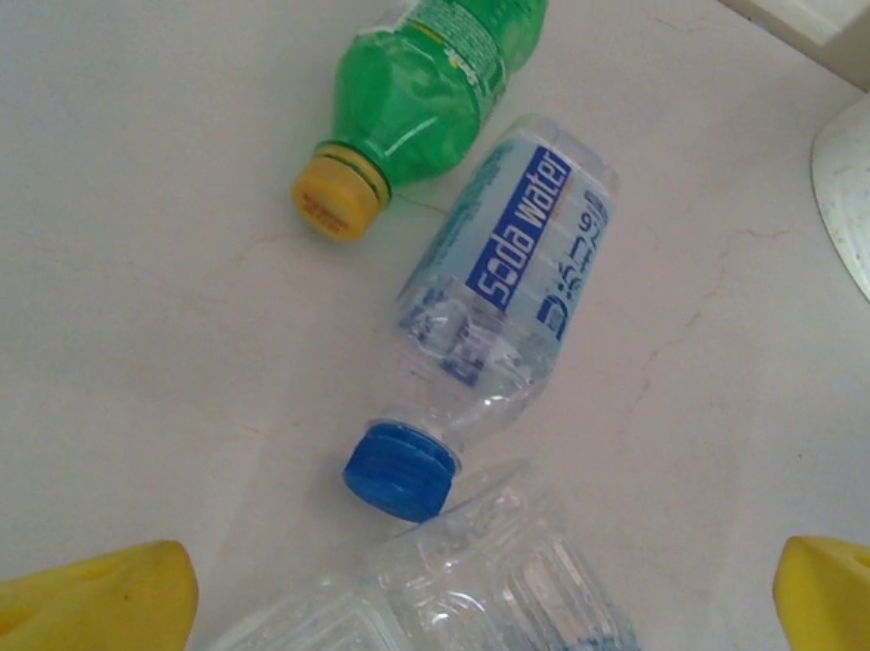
Vertical direction in the photo, the blue cap @ <402, 471> to the green bottle: up.
to line up with the gripper, the blue cap @ <402, 471> should go in the frame to the right.
Side of the gripper the blue label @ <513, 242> is on (as seen in the image): right
Looking at the image, the green bottle is positioned relative to the blue label in this vertical direction: up.
To line up with the green bottle, the gripper should sidestep left.
